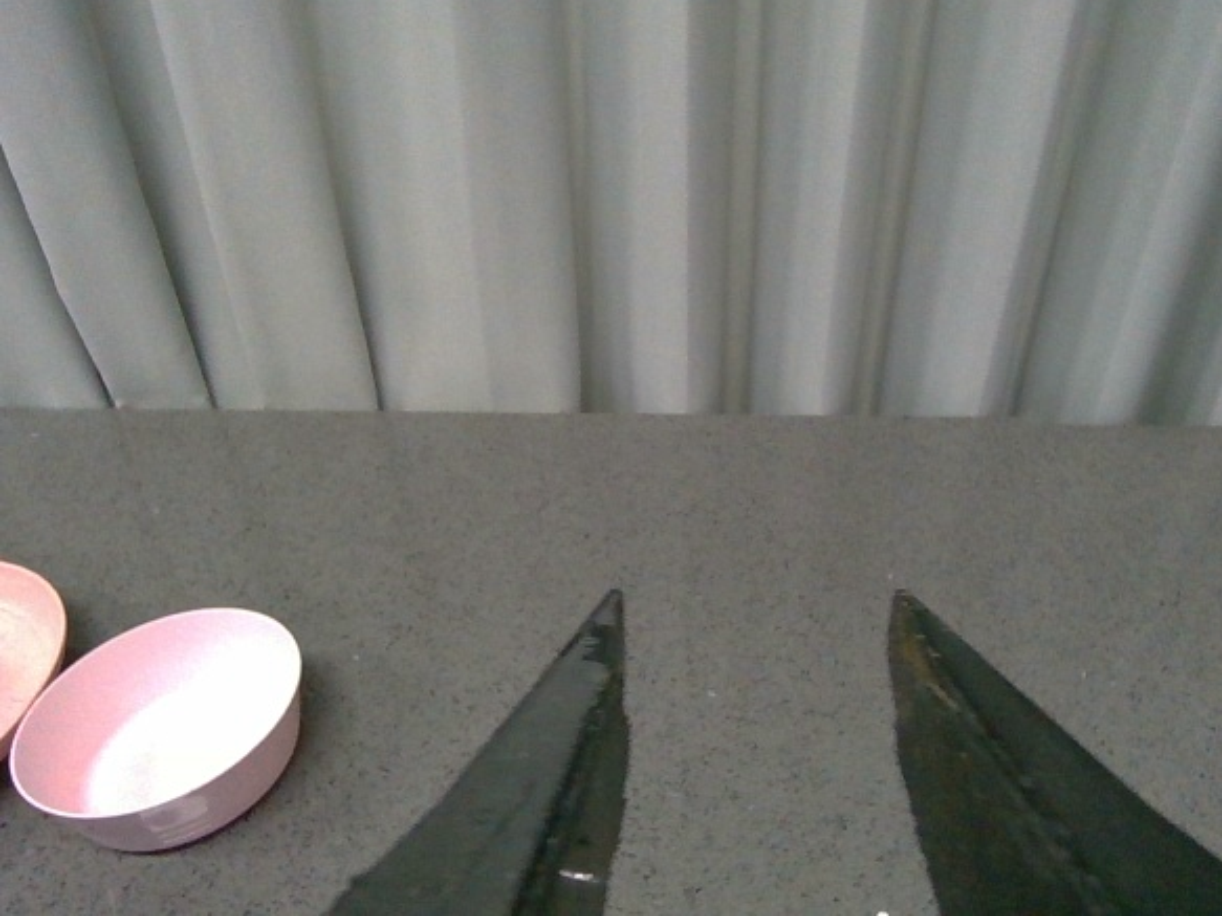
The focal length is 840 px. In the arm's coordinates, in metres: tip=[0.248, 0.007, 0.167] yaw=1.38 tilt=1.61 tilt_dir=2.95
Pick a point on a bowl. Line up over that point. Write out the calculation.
Bowl: at (156, 730)
Going straight down, the gripper lands: below the picture
Offset right in the picture: about -0.278 m
Offset up in the picture: about 0.222 m
Picture right, in the arm's axes = (cos(yaw), sin(yaw)) = (cos(1.38), sin(1.38)) = (0.190, 0.982)
Picture up, in the arm's axes = (-sin(yaw), cos(yaw)) = (-0.982, 0.190)
Move = offset right * picture right + offset up * picture up = -0.278 * (0.190, 0.982) + 0.222 * (-0.982, 0.190) = (-0.271, -0.231) m
New position = tip + move = (0.248, 0.007) + (-0.271, -0.231) = (-0.023, -0.224) m
Distance to move = sqrt((-0.271)^2 + (-0.231)^2) = 0.356 m
Lined up already (within 0.02 m)? 0.356 >= 0.02, so no
